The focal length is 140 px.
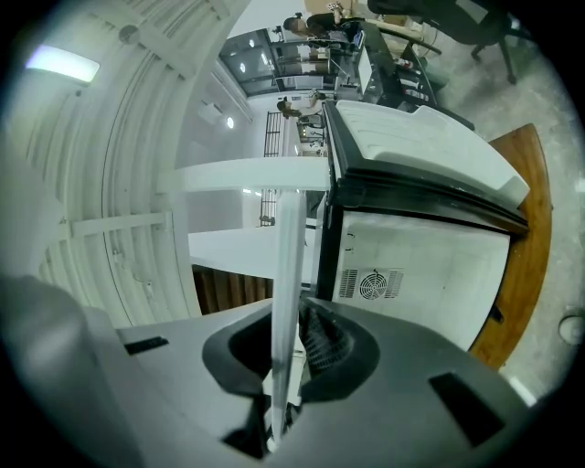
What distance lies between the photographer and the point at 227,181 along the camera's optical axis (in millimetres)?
1012

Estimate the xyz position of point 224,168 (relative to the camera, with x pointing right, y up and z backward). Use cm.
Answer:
(-55.7, 52.0, -99.7)

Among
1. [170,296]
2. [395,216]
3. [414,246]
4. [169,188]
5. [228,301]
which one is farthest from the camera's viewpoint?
[228,301]

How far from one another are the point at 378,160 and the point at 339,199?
57 millimetres

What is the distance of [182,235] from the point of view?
53.61 inches

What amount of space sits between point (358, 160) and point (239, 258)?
1.64 metres

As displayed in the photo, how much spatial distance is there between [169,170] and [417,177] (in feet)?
6.22

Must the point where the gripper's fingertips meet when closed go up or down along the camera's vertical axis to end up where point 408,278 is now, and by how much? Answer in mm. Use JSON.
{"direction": "down", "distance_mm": 88}

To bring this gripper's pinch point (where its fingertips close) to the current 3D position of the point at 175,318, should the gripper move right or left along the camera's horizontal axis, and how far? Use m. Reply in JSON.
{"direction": "left", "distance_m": 1.703}

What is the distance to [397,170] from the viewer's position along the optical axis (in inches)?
3.94

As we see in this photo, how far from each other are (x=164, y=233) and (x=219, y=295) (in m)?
1.40

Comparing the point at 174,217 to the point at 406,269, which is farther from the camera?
the point at 174,217

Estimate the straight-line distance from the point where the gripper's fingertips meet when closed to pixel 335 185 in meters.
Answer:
0.10

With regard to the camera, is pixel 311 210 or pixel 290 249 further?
pixel 311 210

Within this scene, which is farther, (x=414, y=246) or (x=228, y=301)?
(x=228, y=301)

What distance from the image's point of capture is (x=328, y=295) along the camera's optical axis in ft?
0.54

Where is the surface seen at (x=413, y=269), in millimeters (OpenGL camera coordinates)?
(367, -112, -334)

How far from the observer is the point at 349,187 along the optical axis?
0.347 ft

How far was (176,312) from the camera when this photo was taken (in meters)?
1.41

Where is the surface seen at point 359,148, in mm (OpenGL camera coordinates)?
(71, 89, -125)

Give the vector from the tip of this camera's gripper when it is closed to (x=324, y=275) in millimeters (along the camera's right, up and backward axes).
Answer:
(45, 1, -55)

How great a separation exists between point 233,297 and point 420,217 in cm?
285.0

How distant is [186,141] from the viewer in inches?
47.61

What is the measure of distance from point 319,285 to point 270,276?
1301mm

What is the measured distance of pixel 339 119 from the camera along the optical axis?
0.630 feet

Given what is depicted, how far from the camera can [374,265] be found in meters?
0.35

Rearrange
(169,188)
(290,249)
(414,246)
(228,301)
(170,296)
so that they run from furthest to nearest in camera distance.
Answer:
(228,301) → (170,296) → (169,188) → (414,246) → (290,249)
